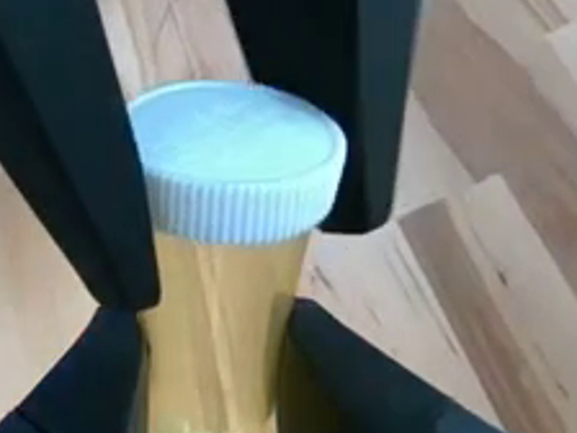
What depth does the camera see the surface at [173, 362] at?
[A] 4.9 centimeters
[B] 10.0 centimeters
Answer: B
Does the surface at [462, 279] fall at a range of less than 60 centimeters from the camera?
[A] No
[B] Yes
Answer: B
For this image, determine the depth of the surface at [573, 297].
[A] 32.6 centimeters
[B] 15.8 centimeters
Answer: A
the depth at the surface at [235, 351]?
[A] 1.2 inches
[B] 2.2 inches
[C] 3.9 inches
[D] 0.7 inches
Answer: C
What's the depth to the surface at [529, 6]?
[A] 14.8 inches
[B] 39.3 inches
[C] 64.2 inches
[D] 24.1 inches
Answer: A
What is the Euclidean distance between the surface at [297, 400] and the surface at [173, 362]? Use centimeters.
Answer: 1.9 centimeters.
